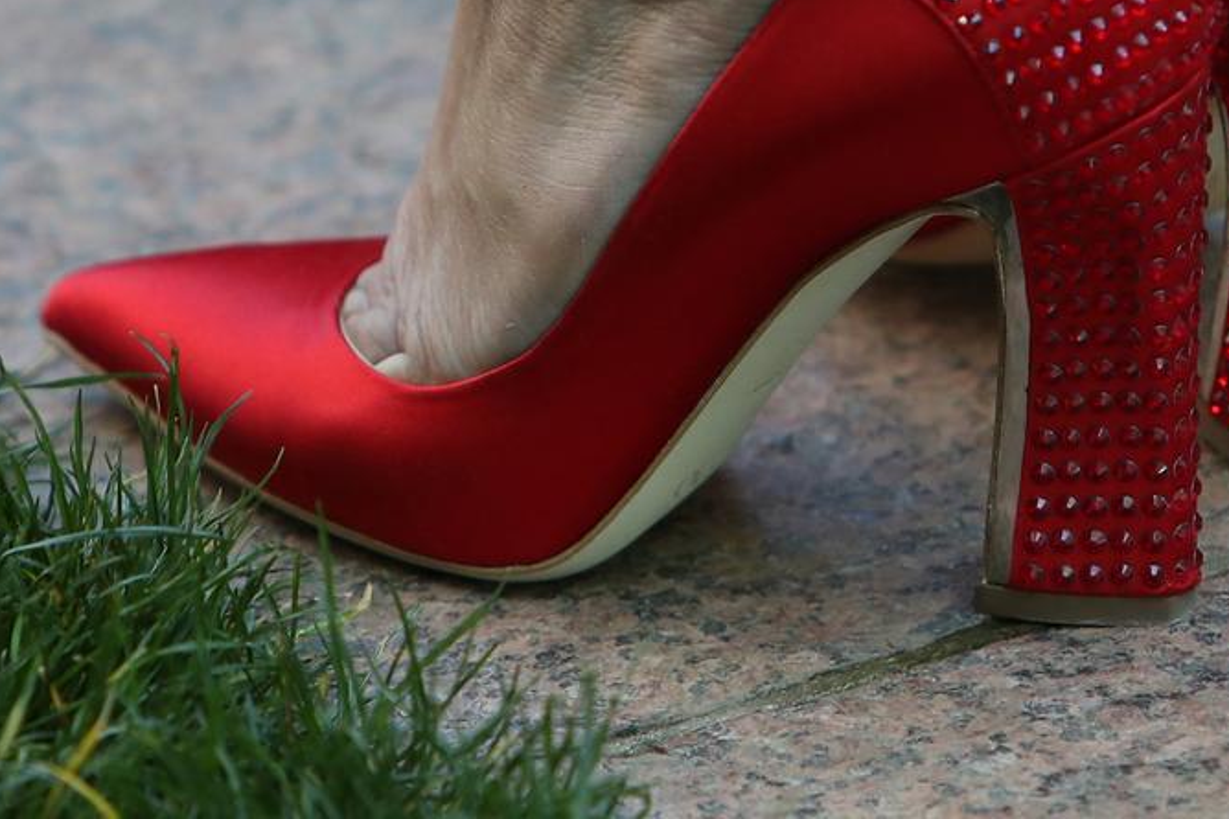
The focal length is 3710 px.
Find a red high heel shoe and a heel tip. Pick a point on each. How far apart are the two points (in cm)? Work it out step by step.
Red high heel shoe: at (779, 221), depth: about 69.2 cm
Heel tip: at (1082, 606), depth: about 71.1 cm
Difference in the image plane: about 9.4 cm
Depth difference = 71.1 - 69.2 = 1.9 cm
Distance = sqrt(difference in the image plane^2 + depth difference^2) = sqrt(9.4^2 + 1.9^2) = 9.6 cm
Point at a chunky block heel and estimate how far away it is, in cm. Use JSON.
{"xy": [1101, 380], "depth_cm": 69.0}
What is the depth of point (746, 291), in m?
0.701
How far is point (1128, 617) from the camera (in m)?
0.712
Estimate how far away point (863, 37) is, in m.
0.674
